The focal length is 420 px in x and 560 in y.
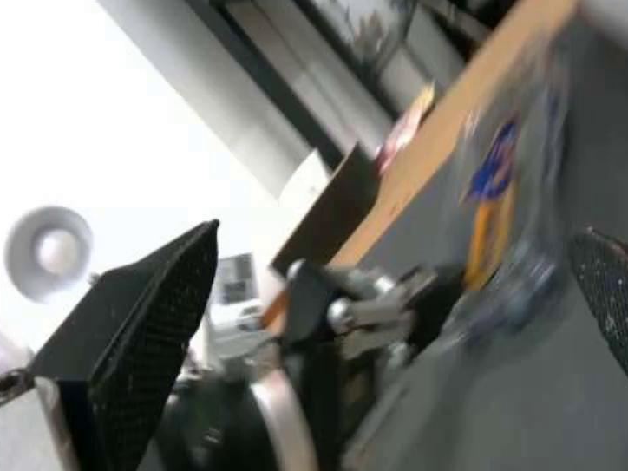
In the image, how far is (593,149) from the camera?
0.862 ft

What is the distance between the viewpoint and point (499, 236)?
269mm

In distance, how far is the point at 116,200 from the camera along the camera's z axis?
903 millimetres

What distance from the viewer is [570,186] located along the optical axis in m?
0.266

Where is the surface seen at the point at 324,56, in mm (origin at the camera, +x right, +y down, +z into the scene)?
(39, -426, 1327)

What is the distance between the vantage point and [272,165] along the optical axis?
955mm

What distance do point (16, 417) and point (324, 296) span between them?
0.408 feet

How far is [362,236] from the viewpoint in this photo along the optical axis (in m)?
0.690

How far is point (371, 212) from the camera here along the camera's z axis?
0.725m

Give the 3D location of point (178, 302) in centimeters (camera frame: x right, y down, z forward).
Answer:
(-3.0, 1.1, 10.0)

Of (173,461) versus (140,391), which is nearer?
(140,391)

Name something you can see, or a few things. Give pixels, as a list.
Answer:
- container (502,232)

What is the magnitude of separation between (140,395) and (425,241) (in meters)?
0.388

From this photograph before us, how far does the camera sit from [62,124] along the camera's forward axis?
878 millimetres

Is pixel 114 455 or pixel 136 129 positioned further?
pixel 136 129

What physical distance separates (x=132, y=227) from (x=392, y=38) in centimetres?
124.1

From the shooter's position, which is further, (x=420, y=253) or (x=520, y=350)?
(x=420, y=253)

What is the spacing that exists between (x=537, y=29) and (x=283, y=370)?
469 mm
